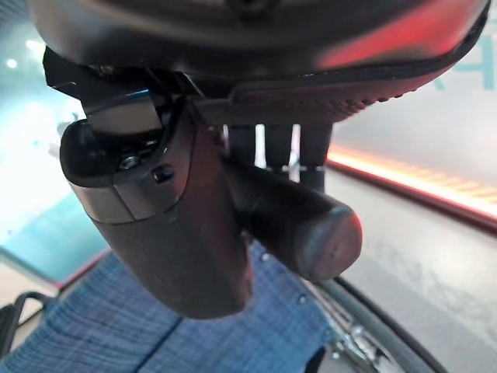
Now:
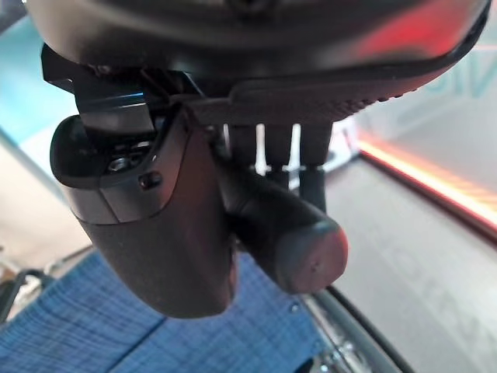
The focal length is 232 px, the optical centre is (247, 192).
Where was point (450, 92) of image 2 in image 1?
hidden
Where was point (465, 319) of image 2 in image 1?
[386, 262]
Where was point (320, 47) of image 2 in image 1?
on the gripper
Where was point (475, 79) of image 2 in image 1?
hidden
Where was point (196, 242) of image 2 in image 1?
on the gripper
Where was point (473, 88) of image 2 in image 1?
hidden
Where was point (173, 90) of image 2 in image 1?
on the gripper
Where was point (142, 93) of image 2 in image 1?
on the gripper
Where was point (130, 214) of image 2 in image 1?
on the gripper
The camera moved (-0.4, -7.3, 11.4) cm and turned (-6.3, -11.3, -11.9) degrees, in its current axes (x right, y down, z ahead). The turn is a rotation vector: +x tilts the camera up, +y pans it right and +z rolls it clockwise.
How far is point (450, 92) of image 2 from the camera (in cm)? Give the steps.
In image 1: hidden, so can't triangulate
Estimated depth: about 68.9 cm
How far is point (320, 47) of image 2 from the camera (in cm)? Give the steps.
In image 1: it moves with the camera, so can't triangulate
Estimated depth: about 5.0 cm
